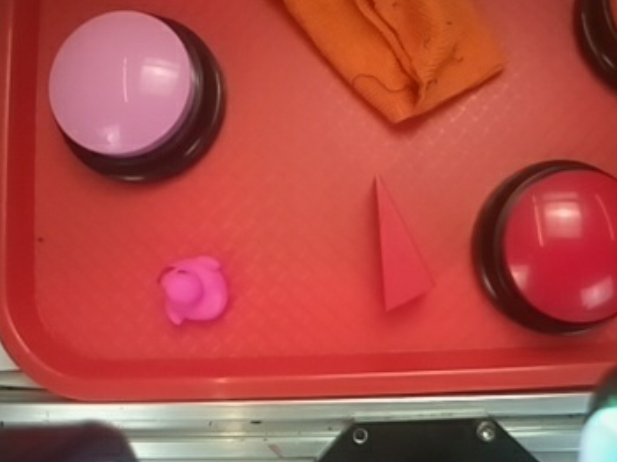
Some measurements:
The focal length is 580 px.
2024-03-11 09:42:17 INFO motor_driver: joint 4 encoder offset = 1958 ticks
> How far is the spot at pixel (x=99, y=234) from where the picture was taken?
approx. 0.303 m
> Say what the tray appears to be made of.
Textured plastic, it seems.
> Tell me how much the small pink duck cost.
I can't tell the duck's price from a photo.
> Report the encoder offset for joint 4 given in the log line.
The encoder offset for joint 4 is 1958 ticks.
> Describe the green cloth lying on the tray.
The cloth on the tray is orange, not green.
